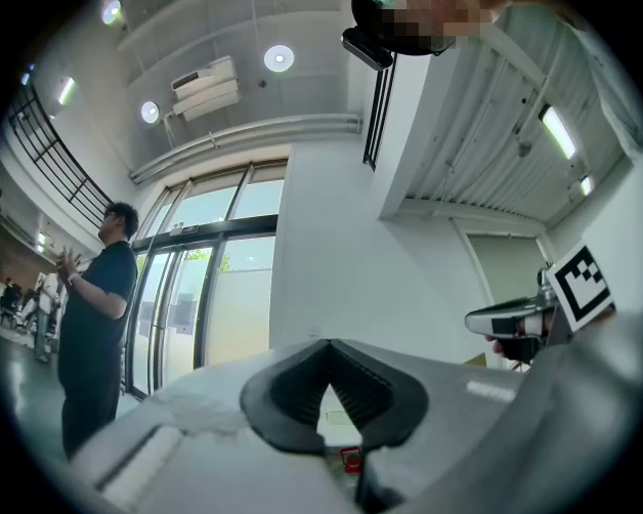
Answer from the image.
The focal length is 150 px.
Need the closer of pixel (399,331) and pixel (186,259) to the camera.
pixel (399,331)
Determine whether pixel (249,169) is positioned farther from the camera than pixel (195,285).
yes
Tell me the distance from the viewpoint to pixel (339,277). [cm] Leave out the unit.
137
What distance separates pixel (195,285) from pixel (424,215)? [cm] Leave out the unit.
305
